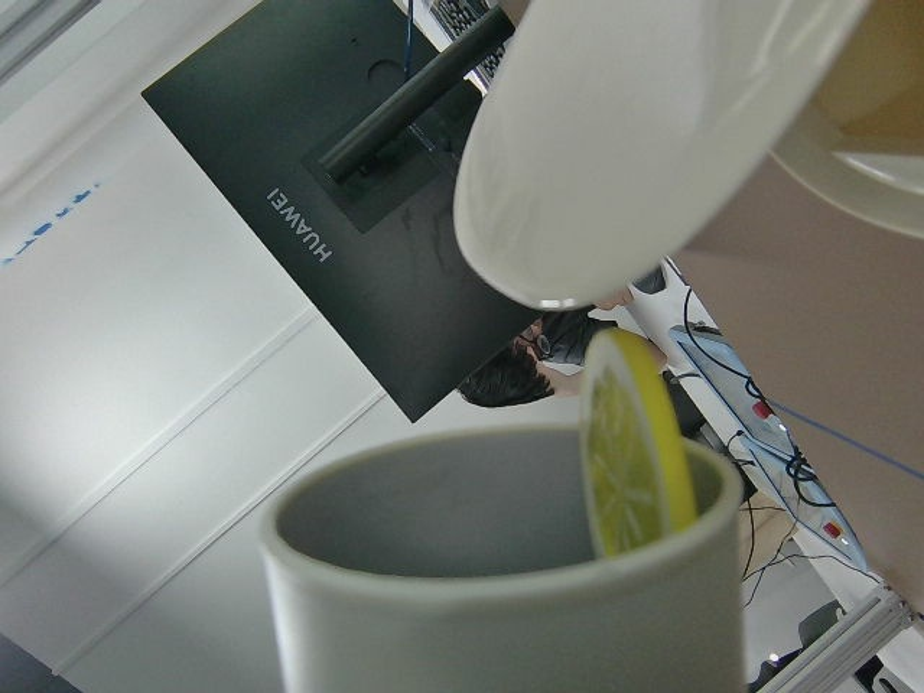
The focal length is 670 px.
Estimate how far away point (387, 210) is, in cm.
79.4
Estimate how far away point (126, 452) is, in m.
2.557
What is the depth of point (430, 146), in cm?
80.3
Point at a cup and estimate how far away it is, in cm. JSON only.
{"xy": [435, 569], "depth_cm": 15.1}
